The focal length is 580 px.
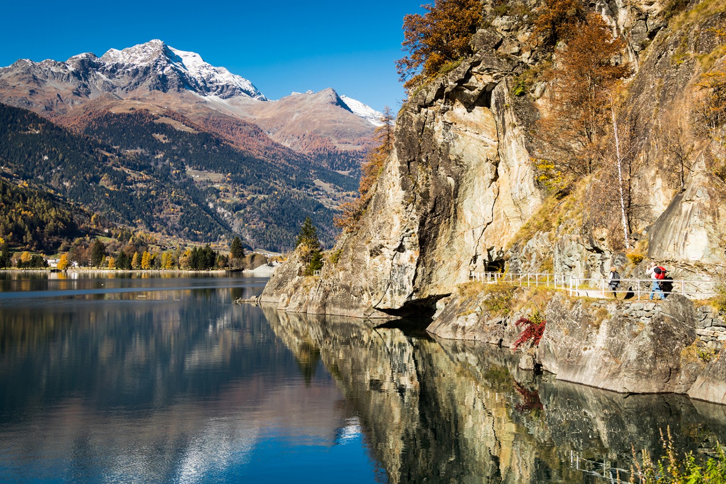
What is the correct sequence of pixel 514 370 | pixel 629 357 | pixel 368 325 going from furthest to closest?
pixel 368 325
pixel 514 370
pixel 629 357

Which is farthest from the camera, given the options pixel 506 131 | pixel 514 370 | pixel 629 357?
pixel 506 131

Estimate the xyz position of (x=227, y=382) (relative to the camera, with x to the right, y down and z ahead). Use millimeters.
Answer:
(-9983, 10340, 43062)

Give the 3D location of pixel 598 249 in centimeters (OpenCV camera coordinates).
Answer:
(1741, 52, 4306)

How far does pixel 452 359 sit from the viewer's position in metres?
49.0

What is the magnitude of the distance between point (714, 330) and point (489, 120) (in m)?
41.7

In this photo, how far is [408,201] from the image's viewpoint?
68938mm

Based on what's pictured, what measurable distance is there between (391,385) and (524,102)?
115ft

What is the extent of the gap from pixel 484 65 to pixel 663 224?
3390 centimetres

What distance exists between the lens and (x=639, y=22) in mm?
52625

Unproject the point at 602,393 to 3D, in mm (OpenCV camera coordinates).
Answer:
(13588, 8570, 33062)

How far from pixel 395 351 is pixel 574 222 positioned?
786 inches

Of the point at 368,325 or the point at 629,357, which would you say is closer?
the point at 629,357

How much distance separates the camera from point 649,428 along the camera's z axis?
27.5 metres

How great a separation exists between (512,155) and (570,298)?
95.5 ft

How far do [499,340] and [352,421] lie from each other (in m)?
25.1

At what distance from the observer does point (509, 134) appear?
204ft

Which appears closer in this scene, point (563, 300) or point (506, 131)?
point (563, 300)

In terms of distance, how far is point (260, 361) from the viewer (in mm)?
52281

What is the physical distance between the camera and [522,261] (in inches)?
2259

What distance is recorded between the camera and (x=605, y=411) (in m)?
30.7

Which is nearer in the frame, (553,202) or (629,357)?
(629,357)

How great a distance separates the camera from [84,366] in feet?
160
